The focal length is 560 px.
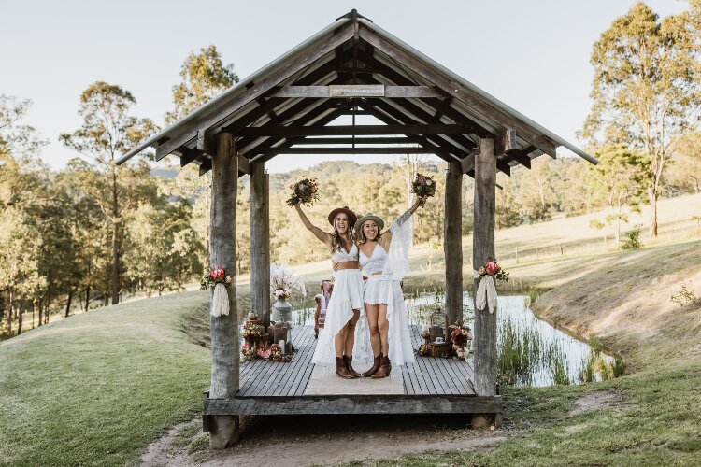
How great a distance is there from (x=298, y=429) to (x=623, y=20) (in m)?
27.9

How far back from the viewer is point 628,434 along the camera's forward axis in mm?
5207

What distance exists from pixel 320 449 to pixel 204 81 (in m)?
21.4

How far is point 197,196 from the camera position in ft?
87.8

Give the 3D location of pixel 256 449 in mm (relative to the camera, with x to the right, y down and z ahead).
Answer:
(-1023, 2357, 6121)

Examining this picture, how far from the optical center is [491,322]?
6164mm

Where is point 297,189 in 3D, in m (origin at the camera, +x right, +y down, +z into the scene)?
(-0.68, -0.57, 7.23)

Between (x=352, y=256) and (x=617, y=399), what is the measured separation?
365cm

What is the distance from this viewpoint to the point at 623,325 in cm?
1302

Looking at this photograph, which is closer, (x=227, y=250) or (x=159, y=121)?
(x=227, y=250)

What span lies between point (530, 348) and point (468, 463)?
23.1 ft

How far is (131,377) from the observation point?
9.84 meters

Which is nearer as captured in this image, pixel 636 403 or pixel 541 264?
pixel 636 403

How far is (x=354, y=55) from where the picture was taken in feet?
21.0

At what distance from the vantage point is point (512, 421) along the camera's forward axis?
6555mm

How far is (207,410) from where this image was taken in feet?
20.1

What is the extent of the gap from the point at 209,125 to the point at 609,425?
16.9ft

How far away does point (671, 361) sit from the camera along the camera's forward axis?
941cm

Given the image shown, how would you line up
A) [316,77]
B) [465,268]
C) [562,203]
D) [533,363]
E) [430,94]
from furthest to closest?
[562,203]
[465,268]
[533,363]
[316,77]
[430,94]

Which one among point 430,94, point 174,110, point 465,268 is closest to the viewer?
point 430,94

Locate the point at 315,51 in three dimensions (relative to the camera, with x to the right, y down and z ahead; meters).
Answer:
(-0.36, -1.89, 5.85)

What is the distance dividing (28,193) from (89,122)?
19.1 feet

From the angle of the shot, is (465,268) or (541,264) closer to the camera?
(541,264)
